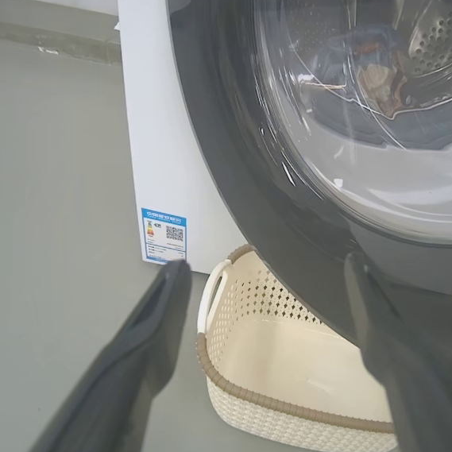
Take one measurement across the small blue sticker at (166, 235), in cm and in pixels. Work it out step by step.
Actual size ≈ 6.7 cm
Edges: (143, 235), (186, 235)
Apparent size = 186 − 143 = 43 px
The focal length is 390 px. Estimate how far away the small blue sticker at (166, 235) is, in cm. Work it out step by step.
Depth = focal length × actual size / apparent size = 390 × 6.7 / 43 = 60.8 cm
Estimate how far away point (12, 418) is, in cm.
43.5
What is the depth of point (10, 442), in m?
0.415
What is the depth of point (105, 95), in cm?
102.0
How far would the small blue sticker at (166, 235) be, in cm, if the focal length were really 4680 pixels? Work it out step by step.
Depth = focal length × actual size / apparent size = 4680 × 6.7 / 43 = 729.2 cm
